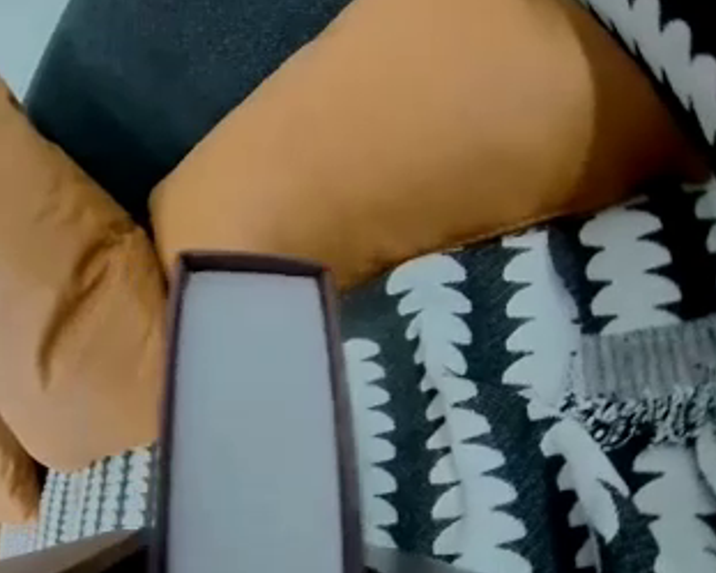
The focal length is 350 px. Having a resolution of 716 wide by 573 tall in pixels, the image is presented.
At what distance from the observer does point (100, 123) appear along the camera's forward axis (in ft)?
0.805

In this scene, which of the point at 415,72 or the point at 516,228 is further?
the point at 516,228

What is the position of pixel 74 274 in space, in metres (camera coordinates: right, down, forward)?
(-0.202, -0.018, 0.200)

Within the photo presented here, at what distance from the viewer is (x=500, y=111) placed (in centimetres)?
16.4

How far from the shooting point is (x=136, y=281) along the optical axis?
230 mm

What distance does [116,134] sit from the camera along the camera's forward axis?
0.253 metres

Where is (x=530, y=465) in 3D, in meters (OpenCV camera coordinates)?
(0.082, 0.074, 0.149)

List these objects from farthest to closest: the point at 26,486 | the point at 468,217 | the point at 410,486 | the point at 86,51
the point at 26,486 → the point at 86,51 → the point at 468,217 → the point at 410,486

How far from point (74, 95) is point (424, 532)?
16.14 inches

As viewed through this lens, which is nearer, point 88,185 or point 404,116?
point 404,116

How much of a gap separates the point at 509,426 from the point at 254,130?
21.2 cm

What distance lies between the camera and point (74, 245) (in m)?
0.202

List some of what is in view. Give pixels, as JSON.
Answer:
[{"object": "book", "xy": [256, 445]}]

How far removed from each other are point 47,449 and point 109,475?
8.5cm

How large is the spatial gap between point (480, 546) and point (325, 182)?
0.191 meters

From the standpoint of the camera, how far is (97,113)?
0.241 m

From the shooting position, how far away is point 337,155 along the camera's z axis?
189 mm

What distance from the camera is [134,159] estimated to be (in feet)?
0.872
